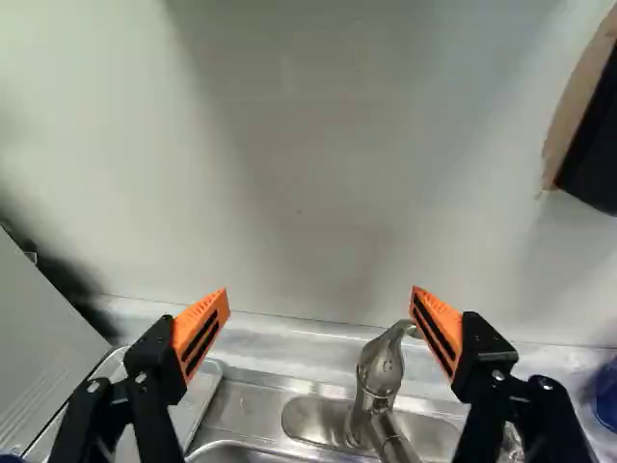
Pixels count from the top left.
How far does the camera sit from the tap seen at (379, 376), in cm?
23.2 cm
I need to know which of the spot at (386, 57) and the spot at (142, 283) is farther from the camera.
the spot at (142, 283)
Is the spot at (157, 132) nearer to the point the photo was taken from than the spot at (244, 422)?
yes
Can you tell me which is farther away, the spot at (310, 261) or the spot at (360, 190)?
the spot at (310, 261)
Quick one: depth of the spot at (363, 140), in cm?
21.9 cm
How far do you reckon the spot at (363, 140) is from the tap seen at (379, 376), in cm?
23.3 cm
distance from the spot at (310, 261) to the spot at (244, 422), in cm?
27.8 cm
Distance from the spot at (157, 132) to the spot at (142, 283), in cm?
29.0 cm
